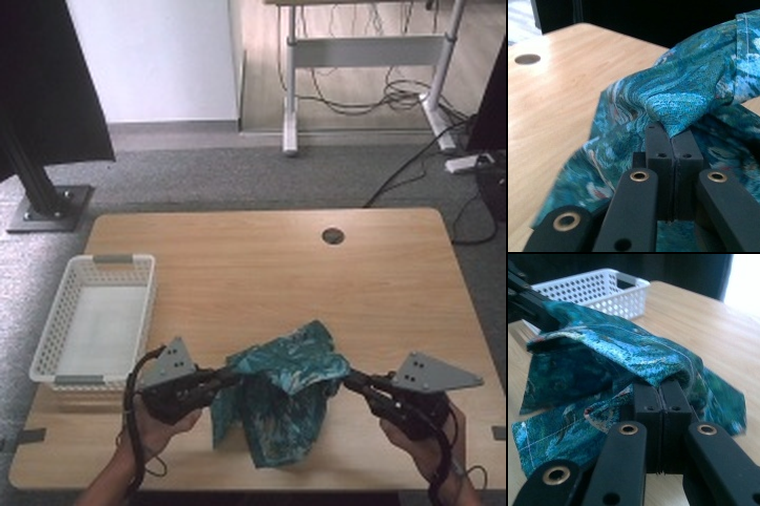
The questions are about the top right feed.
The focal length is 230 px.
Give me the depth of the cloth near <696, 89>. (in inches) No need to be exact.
5 in
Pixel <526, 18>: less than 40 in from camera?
No
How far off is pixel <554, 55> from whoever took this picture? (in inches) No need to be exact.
20 in
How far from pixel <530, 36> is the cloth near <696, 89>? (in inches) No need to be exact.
93 in
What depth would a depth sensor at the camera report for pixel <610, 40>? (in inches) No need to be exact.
23 in
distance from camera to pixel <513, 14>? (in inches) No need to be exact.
101 in
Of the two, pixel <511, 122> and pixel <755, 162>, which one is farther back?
Pixel <511, 122>
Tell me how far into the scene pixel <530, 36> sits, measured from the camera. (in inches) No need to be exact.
84 in
